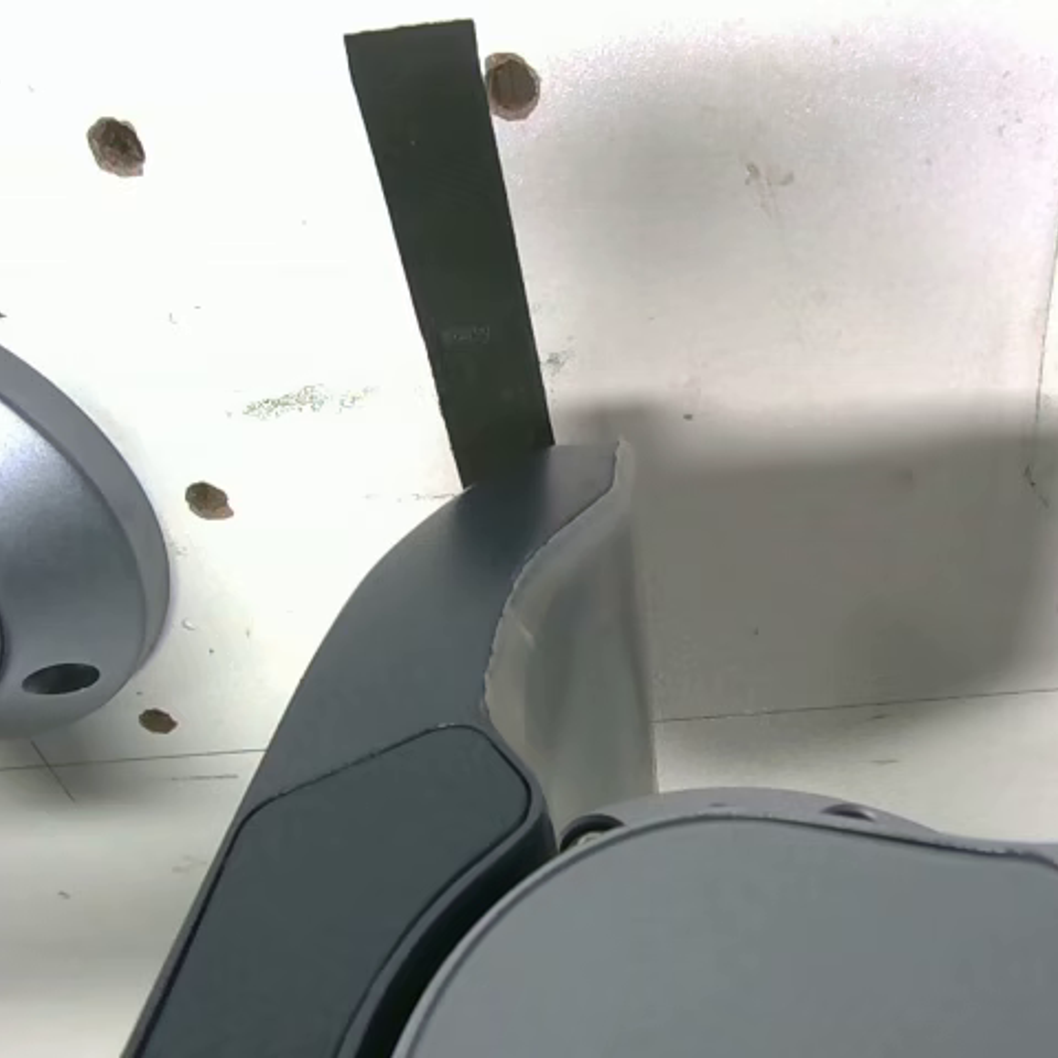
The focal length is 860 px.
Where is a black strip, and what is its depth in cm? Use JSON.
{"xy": [417, 78], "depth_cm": 13.1}
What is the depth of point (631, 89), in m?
0.132
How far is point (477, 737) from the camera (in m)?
0.073
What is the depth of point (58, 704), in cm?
18.3
